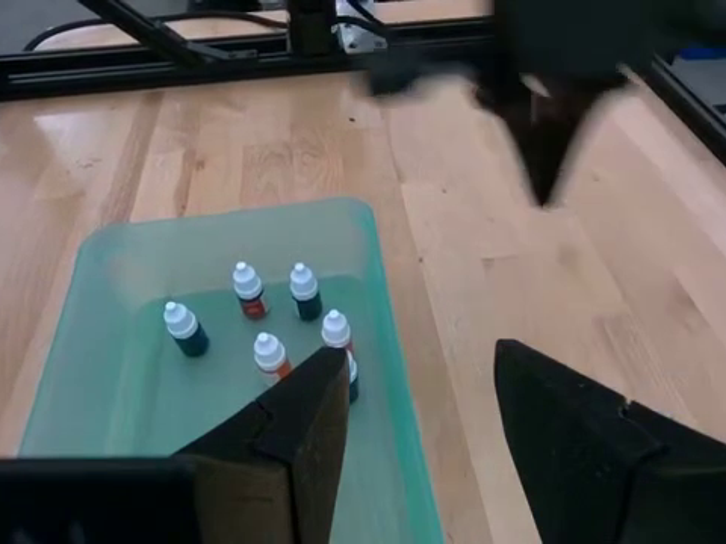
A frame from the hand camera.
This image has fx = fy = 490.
Operator: Which direction, left or right, would the bottle at [183, 325] travel in this view if relocated farther from the gripper on the same side?
Robot: left
Operator: If the photo were rotated a quarter turn clockwise, would the bottle at [183, 325] end up nearer the bottom or top?
Robot: top
